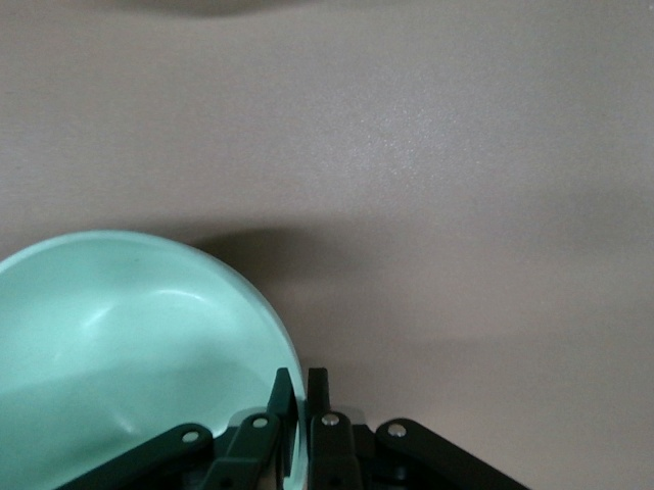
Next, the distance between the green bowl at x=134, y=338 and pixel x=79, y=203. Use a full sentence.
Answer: The 3D distance between the green bowl at x=134, y=338 and pixel x=79, y=203 comes to 0.064 meters.
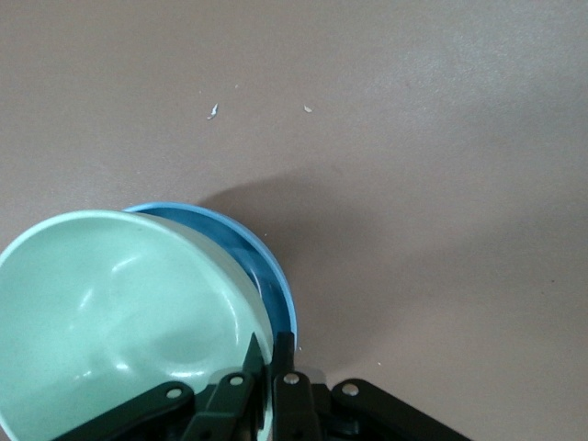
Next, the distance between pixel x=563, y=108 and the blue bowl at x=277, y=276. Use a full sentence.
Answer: The 3D distance between pixel x=563, y=108 and the blue bowl at x=277, y=276 comes to 0.187 meters.
